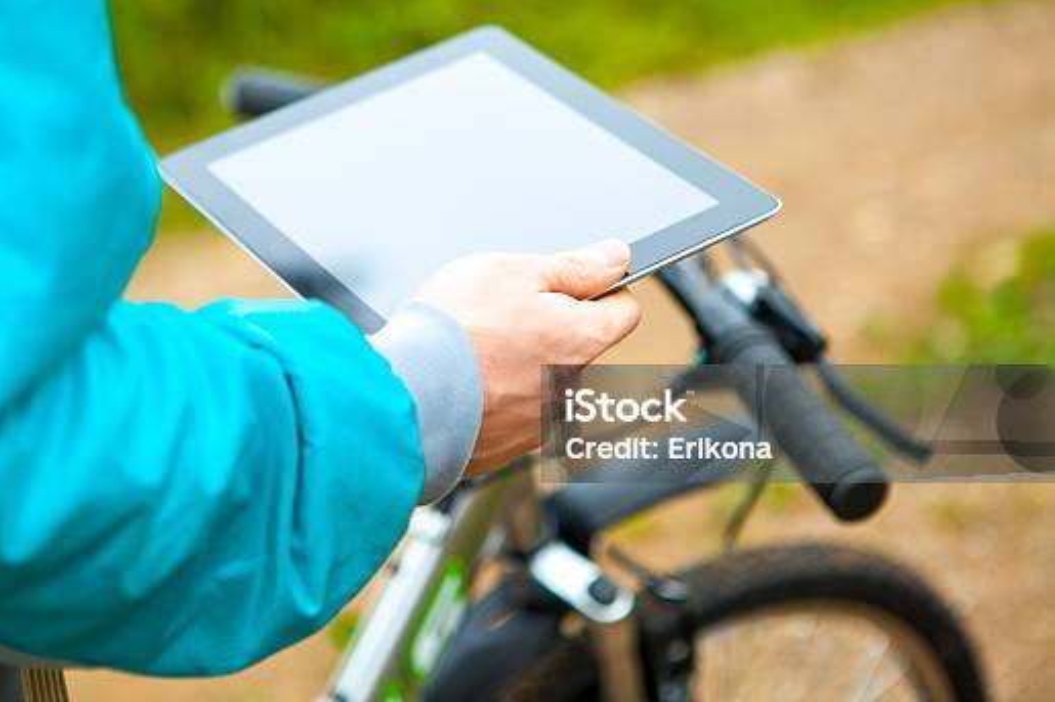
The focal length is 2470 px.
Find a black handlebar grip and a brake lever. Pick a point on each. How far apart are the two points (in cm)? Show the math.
Black handlebar grip: at (806, 428), depth ≈ 124.9 cm
Brake lever: at (869, 414), depth ≈ 134.2 cm
Offset across the image ≈ 4.9 cm
Depth offset = 134.2 − 124.9 = 9.3 cm
Total distance = √(offset across the image² + depth offset²) = √(4.9² + 9.3²) = 10.5 cm
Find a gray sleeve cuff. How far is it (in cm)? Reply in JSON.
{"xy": [437, 387], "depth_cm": 110.2}
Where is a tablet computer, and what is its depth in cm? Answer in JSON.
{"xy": [457, 174], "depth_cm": 124.8}
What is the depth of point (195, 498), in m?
1.018
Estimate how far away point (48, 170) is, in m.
0.966
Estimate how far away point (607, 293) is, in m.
1.159
